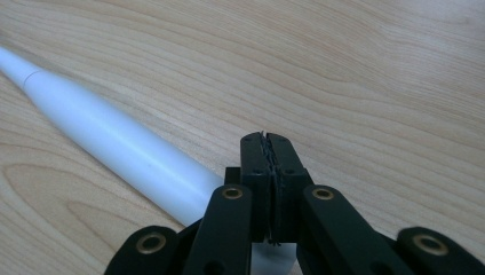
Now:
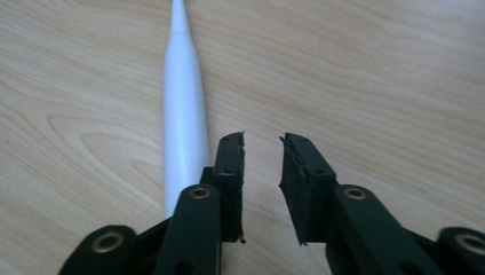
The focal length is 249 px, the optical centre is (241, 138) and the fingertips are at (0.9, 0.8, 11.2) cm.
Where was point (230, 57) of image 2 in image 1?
[197, 66]
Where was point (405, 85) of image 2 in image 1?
[406, 102]
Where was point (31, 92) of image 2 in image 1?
out of view
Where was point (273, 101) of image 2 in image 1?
[247, 122]
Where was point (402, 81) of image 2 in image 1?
[402, 98]
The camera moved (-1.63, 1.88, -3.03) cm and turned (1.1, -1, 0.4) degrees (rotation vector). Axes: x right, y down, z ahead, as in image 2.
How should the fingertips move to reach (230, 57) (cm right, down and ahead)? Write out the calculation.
Same point in image 1: (197, 66)
Lens distortion: small
Corrected for the turn = (197, 66) rotated by (-1.1, 1, -0.4) degrees = (201, 72)
Disparity in x = 201 − 230 = -29 px
Pixels from centre = 201 − 241 = -40 px
Depth = (focal length × move right − pixels from centre × move ahead) ÷ disparity = (249 × (-1.63) − (-40) × (-3.03)) ÷ (-29) = (-405.87 − 121.2) ÷ (-29) = -527.07 ÷ (-29) = 18.2 cm
Right of the camera = (x − centre x) × depth ÷ focal length = (230 − 241) × 18.2 ÷ 249 = -0.8 cm
Down from the camera = (y − centre y) × depth ÷ focal length = (57 − 138) × 18.2 ÷ 249 = -5.9 cm
Offset = (right, down, depth) − fingertips = (-0.8, -5.9, 18.2) − (0.9, 0.8, 11.2) = (-1.7, -6.7, 7.0) cm
Is that point where the fingertips would close? no
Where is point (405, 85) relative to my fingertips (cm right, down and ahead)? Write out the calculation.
Same point in image 1: (406, 102)
Lens distortion: small
Corrected for the turn = (406, 102) rotated by (-1.1, 1, -0.4) degrees = (412, 105)
Disparity in y = 105 − 85 = 20 px
Pixels from centre = 105 − 138 = -33 px
Depth = (focal length × move down − pixels from centre × move ahead) ÷ disparity = (249 × 1.88 − (-33) × (-3.03)) ÷ 20 = (468.12 − 99.99) ÷ 20 = 368.13 ÷ 20 = 18.4 cm
Right of the camera ≈ 12.3 cm
Down from the camera ≈ -3.9 cm
Offset = (right, down, depth) − fingertips = (12.3, -3.9, 18.4) − (0.9, 0.8, 11.2) = (11.4, -4.7, 7.2) cm
Is that point where the fingertips would close? no
